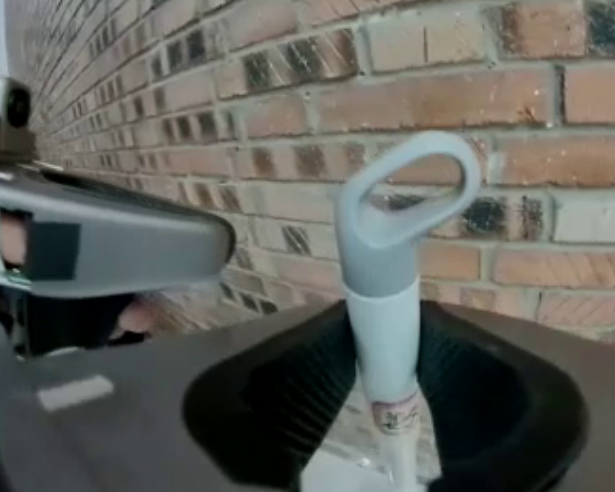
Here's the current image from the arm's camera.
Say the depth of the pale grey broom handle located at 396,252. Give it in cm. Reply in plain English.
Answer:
Roughly 7.7 centimeters.
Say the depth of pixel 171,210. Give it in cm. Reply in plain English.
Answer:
Roughly 12.2 centimeters.
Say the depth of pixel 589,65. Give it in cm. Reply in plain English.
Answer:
Roughly 11.8 centimeters.
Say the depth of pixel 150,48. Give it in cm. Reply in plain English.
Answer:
Roughly 43.3 centimeters.
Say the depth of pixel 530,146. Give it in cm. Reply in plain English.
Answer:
Roughly 18.5 centimeters.
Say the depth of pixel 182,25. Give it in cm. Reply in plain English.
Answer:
Roughly 35.9 centimeters.
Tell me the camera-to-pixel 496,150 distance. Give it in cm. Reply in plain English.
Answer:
I'd say 20.6 centimeters.
